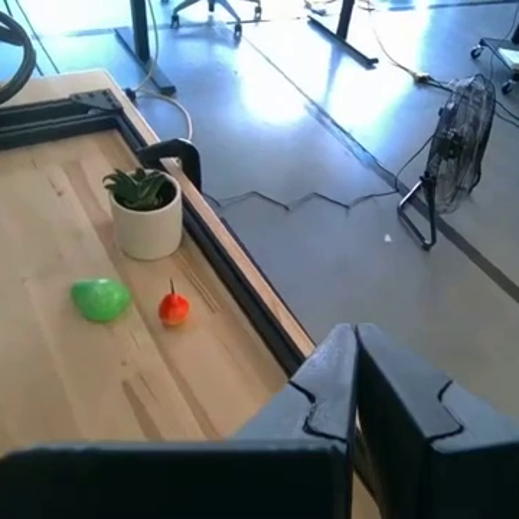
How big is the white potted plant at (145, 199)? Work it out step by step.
Physical size ≈ 10.1 cm
Opposite edges: (138, 168), (158, 257)
Size in pixels = √((158 − 138)² + (257 − 168)²) = 91 px
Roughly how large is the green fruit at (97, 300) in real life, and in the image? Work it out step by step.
Physical size ≈ 5.4 cm
Opposite edges: (74, 300), (130, 300)
Size in pixels = 130 − 74 = 56 px
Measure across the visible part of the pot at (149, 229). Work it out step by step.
Physical size ≈ 7.0 cm
Opposite edges: (115, 224), (180, 213)
Size in pixels = √((180 − 115)² + (224 − 213)²) = 66 px
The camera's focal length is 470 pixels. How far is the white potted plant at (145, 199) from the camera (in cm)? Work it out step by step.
Depth = focal length × physical size / size in pixels = 470 × 10.1 / 91 = 52.2 cm
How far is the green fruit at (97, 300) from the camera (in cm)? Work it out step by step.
Depth = focal length × physical size / size in pixels = 470 × 5.4 / 56 = 45.3 cm
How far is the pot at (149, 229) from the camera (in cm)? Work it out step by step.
Depth = focal length × physical size / size in pixels = 470 × 7.0 / 66 = 49.8 cm
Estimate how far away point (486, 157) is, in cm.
255.2
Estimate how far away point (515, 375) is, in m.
1.59
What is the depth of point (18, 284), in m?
0.48
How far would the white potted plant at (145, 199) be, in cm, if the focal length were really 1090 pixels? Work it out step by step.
Depth = focal length × physical size / size in pixels = 1090 × 10.1 / 91 = 121.0 cm
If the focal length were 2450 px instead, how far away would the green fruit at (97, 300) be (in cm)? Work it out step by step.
Depth = focal length × physical size / size in pixels = 2450 × 5.4 / 56 = 236.2 cm
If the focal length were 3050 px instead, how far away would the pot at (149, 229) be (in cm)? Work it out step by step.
Depth = focal length × physical size / size in pixels = 3050 × 7.0 / 66 = 323.5 cm
